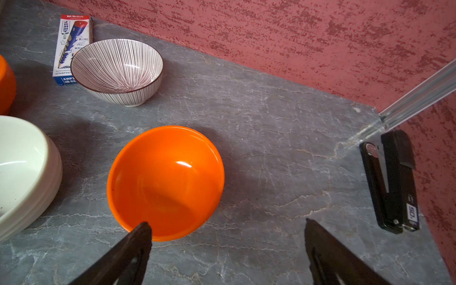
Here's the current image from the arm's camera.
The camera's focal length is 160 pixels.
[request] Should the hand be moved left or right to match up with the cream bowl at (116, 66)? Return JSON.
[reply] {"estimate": "left"}
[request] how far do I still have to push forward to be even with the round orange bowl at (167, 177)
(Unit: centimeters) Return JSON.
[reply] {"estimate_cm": 9.8}
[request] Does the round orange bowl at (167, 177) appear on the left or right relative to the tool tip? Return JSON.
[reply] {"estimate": "left"}
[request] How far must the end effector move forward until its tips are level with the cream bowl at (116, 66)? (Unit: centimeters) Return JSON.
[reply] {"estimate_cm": 22.2}
